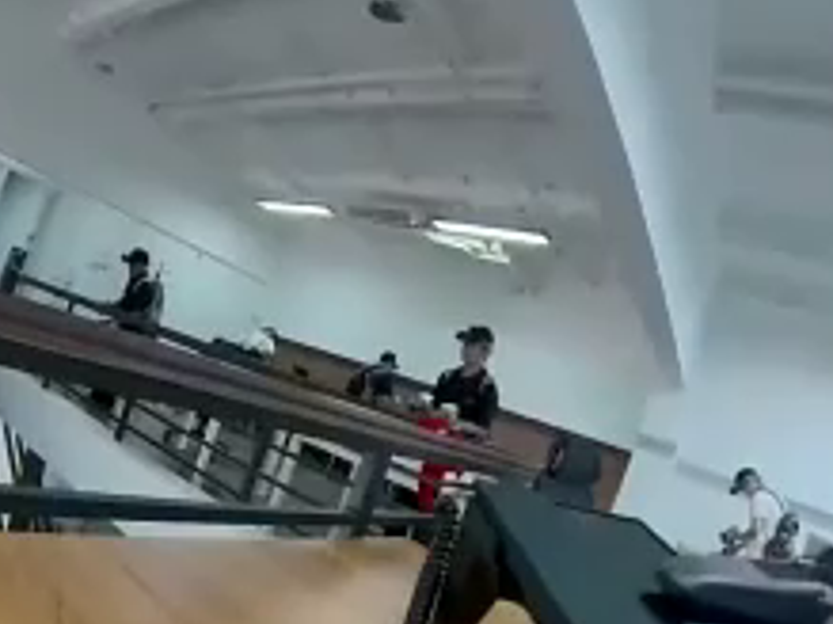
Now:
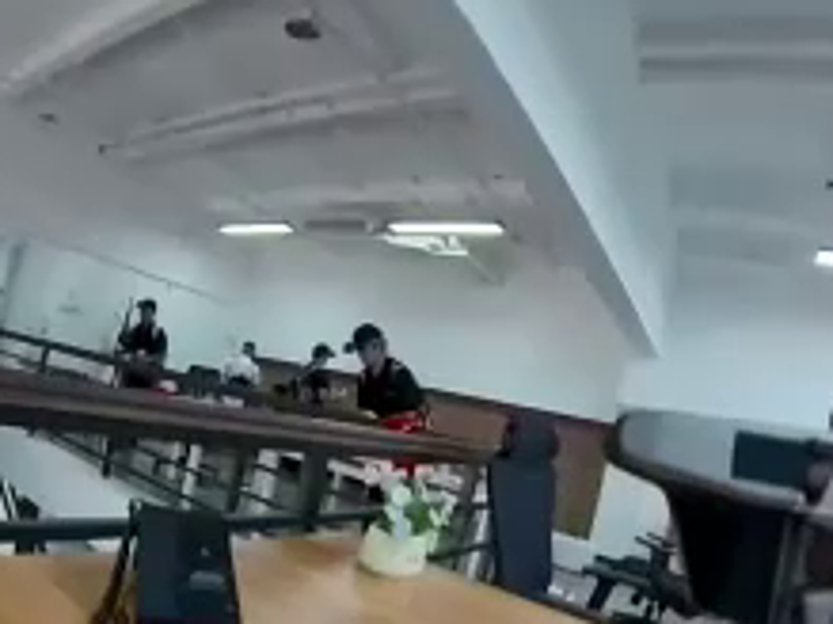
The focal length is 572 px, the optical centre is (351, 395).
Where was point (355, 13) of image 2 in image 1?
[439, 1]
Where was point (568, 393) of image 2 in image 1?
[590, 416]
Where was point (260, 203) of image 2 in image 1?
[304, 183]
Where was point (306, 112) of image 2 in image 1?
[367, 96]
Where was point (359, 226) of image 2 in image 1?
[402, 219]
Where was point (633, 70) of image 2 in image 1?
[709, 99]
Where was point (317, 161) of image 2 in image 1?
[369, 148]
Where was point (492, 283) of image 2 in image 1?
[526, 294]
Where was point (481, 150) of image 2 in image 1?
[543, 158]
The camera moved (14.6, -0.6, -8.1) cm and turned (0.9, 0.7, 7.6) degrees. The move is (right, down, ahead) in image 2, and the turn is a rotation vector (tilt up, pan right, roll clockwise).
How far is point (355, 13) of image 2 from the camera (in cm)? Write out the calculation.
Match in image 1: (439, 1)
Lens distortion: too large to triangulate
Depth ≈ 349.6 cm
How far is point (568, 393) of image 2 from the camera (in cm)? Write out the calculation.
Match in image 1: (590, 416)
Lens distortion: too large to triangulate
Depth ≈ 567.6 cm
